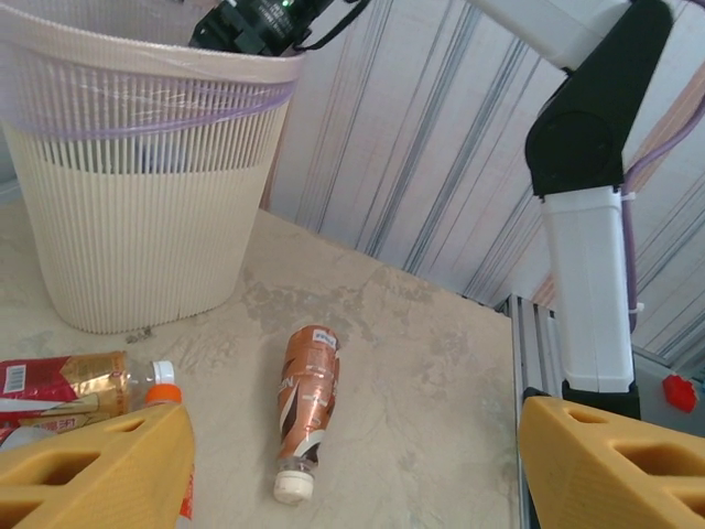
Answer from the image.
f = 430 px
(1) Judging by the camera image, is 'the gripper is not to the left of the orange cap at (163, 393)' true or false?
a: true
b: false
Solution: a
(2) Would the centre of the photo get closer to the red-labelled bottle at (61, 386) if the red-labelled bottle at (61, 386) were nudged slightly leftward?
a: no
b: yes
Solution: a
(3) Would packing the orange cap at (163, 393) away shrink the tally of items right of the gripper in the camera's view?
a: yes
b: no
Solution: b
